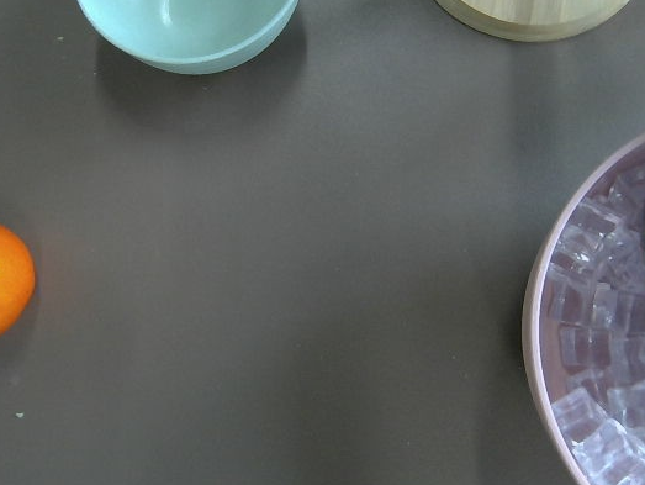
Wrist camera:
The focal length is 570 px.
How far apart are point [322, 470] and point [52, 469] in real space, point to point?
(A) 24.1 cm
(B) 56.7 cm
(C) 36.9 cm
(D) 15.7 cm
D
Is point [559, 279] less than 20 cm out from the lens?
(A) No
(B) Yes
A
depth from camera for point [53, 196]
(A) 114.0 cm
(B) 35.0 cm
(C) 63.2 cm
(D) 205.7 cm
B
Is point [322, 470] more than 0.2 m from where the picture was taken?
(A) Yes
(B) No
A
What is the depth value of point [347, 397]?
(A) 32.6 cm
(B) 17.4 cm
A
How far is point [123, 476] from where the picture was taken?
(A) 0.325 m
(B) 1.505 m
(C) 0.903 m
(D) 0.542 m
A
